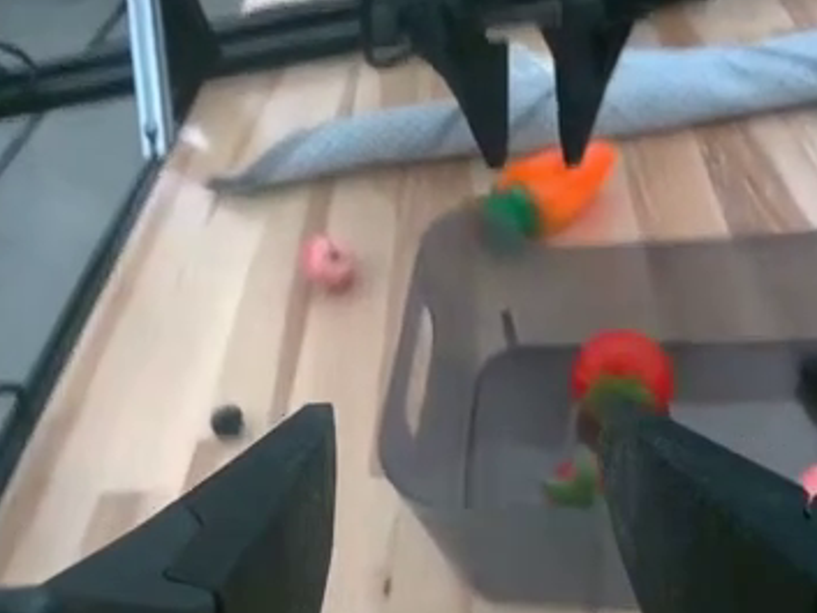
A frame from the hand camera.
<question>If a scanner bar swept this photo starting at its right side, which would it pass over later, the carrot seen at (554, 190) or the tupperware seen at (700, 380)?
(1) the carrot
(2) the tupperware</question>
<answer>1</answer>
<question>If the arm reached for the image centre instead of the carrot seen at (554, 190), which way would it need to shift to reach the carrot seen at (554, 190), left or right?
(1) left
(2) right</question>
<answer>2</answer>
